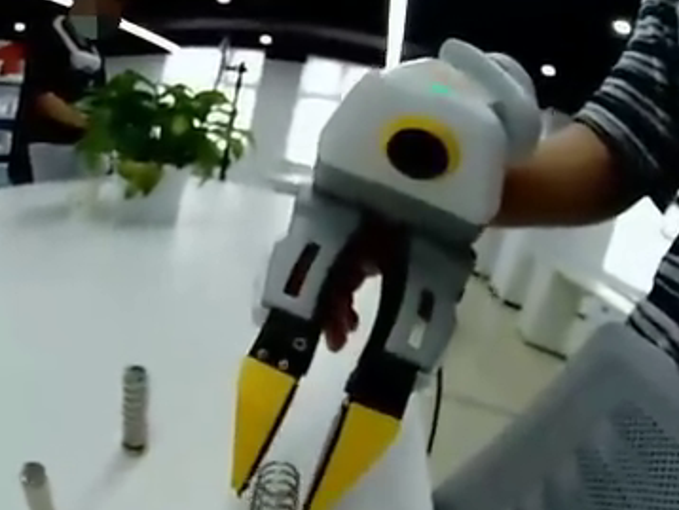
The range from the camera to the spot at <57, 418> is 0.197 meters.
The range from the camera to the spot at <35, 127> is 1.071 meters.
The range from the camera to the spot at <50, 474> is 0.153 meters.
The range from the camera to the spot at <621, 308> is 2.982 meters.
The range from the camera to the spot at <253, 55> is 4.515 meters.
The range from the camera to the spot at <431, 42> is 3.997 meters.
